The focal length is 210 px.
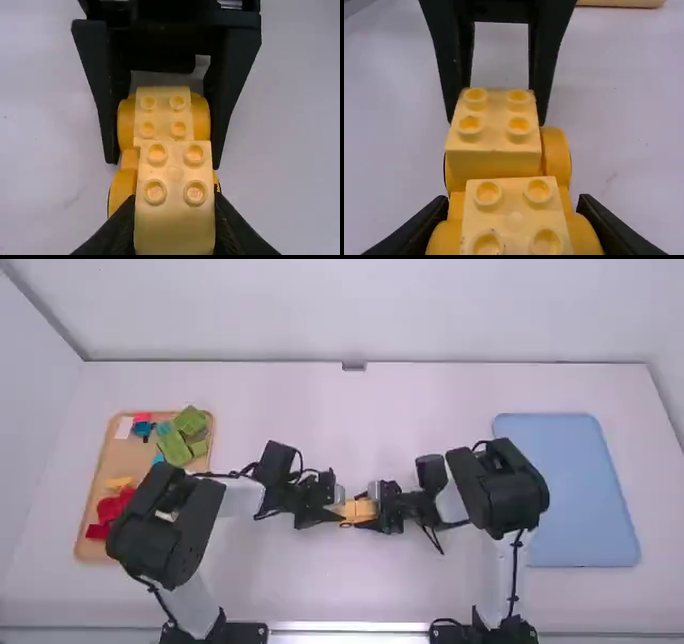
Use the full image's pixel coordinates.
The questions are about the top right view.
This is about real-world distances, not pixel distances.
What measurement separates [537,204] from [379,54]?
0.802ft

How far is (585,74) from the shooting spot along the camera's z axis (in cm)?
20.6

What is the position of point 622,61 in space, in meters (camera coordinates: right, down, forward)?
(0.116, -0.070, 0.225)

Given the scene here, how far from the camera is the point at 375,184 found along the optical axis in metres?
0.118

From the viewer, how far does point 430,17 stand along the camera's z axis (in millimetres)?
81

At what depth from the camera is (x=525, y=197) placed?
0.070 meters

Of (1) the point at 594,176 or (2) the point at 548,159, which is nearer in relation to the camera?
(2) the point at 548,159

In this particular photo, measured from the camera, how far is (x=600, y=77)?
0.663ft

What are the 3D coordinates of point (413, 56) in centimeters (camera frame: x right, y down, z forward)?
(-10.8, -7.6, 22.5)

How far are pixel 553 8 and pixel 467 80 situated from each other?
5.6 cm

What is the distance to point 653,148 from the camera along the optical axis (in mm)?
140

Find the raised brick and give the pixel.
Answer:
[493,138]

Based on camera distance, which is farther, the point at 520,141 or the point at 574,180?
the point at 574,180

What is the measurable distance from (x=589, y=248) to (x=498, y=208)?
0.030 metres

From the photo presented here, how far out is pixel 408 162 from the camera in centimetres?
12.9

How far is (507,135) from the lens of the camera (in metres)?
0.076

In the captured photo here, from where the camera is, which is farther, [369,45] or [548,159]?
[369,45]

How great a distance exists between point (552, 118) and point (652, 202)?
8.1 centimetres
